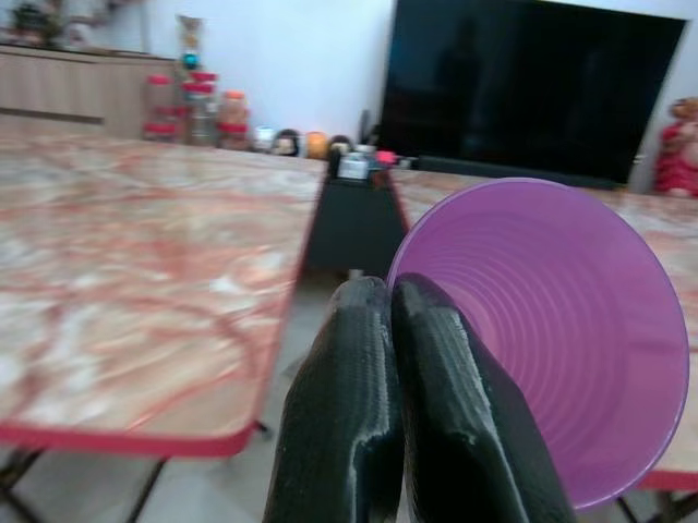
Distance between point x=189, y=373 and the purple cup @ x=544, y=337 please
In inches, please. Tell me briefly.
Estimated: 9.9 in.

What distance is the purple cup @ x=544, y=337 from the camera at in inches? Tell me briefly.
It's roughly 5.4 in from the lens.

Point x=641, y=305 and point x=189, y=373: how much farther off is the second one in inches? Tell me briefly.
Around 7.7 in deeper.

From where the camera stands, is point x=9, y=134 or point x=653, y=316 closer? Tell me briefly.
Point x=653, y=316, I think.

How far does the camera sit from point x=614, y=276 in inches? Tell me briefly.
Point x=614, y=276 sits about 4.8 in away.

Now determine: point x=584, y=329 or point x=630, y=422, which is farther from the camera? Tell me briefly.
I think point x=584, y=329.

